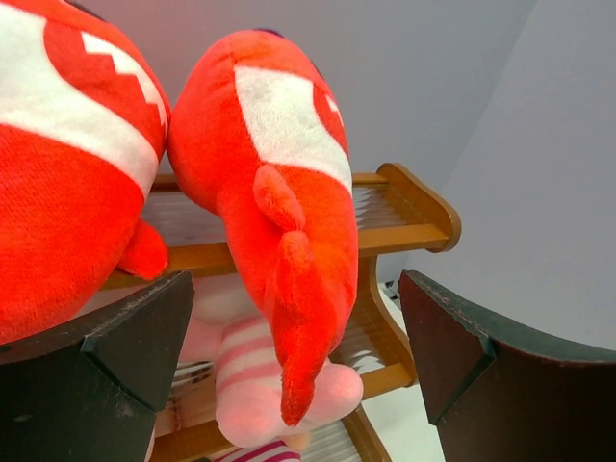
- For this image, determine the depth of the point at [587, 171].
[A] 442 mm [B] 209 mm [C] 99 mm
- [A] 442 mm
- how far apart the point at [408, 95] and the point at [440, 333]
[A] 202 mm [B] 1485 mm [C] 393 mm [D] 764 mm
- [C] 393 mm
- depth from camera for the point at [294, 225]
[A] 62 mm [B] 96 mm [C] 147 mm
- [C] 147 mm
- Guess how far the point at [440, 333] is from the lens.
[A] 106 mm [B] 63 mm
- [A] 106 mm
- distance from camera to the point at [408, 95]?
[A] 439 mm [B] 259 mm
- [A] 439 mm
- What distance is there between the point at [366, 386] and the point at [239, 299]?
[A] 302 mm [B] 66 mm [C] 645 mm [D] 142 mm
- [D] 142 mm
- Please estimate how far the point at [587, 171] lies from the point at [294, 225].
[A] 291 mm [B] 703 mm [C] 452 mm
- [C] 452 mm
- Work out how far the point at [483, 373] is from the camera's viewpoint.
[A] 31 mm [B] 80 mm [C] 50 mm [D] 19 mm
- [B] 80 mm
